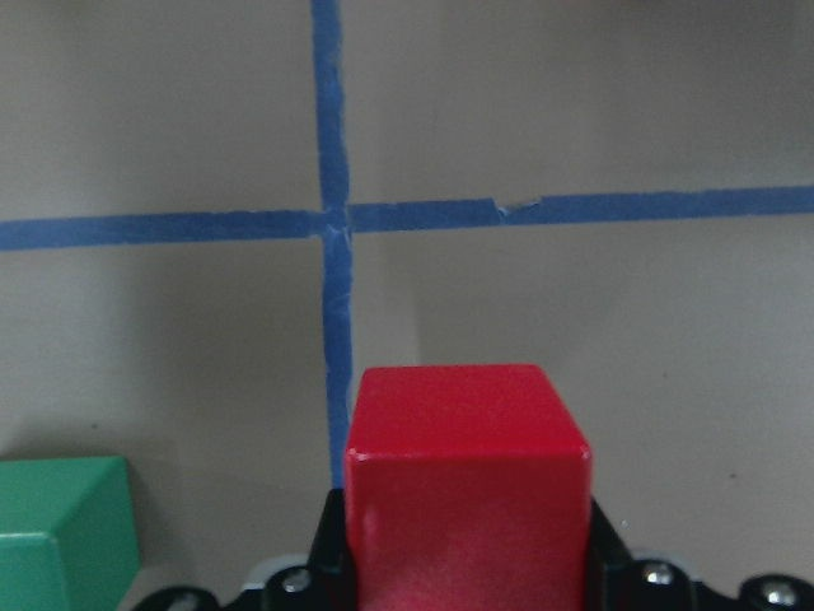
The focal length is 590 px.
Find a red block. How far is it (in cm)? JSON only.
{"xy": [467, 458], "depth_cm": 11.1}
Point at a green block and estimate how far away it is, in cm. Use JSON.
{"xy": [69, 550], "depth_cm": 17.3}
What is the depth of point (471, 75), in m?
0.194
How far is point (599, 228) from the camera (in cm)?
20.8
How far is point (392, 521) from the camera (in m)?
0.114
